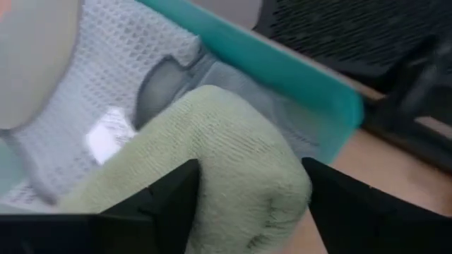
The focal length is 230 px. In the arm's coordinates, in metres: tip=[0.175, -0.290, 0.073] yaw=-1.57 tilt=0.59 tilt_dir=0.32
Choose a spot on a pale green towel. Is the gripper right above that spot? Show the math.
Pale green towel: at (233, 169)
Where the gripper would land: (248, 167)
Gap right in the picture ≈ -0.005 m
Gap up in the picture ≈ -0.001 m
Picture right, in the arm's axes = (cos(yaw), sin(yaw)) = (cos(-1.57), sin(-1.57)) = (0.001, -1.000)
Picture up, in the arm's axes = (-sin(yaw), cos(yaw)) = (1.000, 0.001)
Move = gap right × picture right + gap up × picture up = -0.005 × (0.001, -1.000) + (-0.001) × (1.000, 0.001) = (-0.001, 0.005) m
Goal = tip + move = (0.175, -0.290) + (-0.001, 0.005) = (0.174, -0.285) m
Distance to move = √((-0.001)² + 0.005²) = 0.005 m
Lined up (within 0.02 m)? 0.005 < 0.02, so yes
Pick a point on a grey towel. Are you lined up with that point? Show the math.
Grey towel: at (113, 77)
Where the gripper would land: (248, 167)
Gap right in the picture ≈ -0.120 m
Gap up in the picture ≈ 0.077 m
Picture right, in the arm's axes = (cos(yaw), sin(yaw)) = (cos(-1.57), sin(-1.57)) = (0.001, -1.000)
Picture up, in the arm's axes = (-sin(yaw), cos(yaw)) = (1.000, 0.001)
Move = gap right × picture right + gap up × picture up = -0.120 × (0.001, -1.000) + 0.077 × (1.000, 0.001) = (0.077, 0.120) m
Goal = tip + move = (0.175, -0.290) + (0.077, 0.120) = (0.252, -0.170) m
Distance to move = √(0.077² + 0.120²) = 0.143 m
Lined up (within 0.02 m)? 0.143 ≥ 0.02, so no
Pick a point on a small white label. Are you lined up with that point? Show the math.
Small white label: at (109, 134)
Where the gripper would land: (248, 167)
Gap right in the picture ≈ -0.117 m
Gap up in the picture ≈ 0.028 m
Picture right, in the arm's axes = (cos(yaw), sin(yaw)) = (cos(-1.57), sin(-1.57)) = (0.001, -1.000)
Picture up, in the arm's axes = (-sin(yaw), cos(yaw)) = (1.000, 0.001)
Move = gap right × picture right + gap up × picture up = -0.117 × (0.001, -1.000) + 0.028 × (1.000, 0.001) = (0.028, 0.117) m
Goal = tip + move = (0.175, -0.290) + (0.028, 0.117) = (0.203, -0.173) m
Distance to move = √(0.028² + 0.117²) = 0.120 m
Lined up (within 0.02 m)? 0.120 ≥ 0.02, so no
